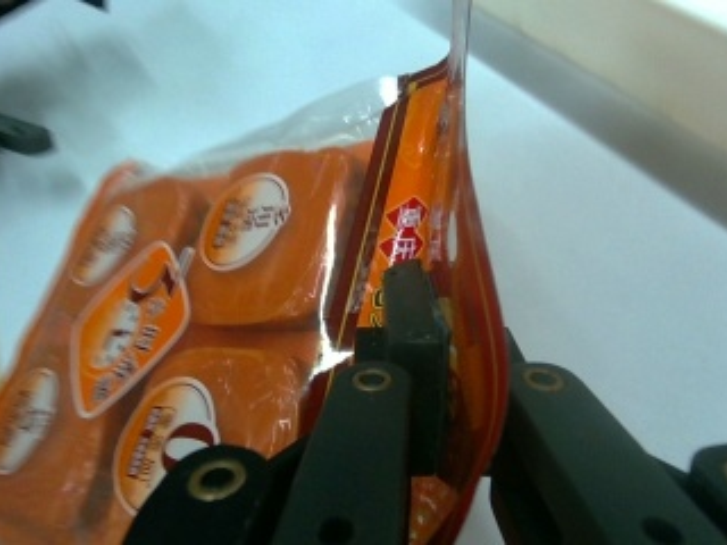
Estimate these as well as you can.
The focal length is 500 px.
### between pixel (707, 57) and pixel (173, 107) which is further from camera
pixel (173, 107)

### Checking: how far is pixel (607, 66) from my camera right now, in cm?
18.4

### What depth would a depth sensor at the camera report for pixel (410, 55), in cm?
23.9

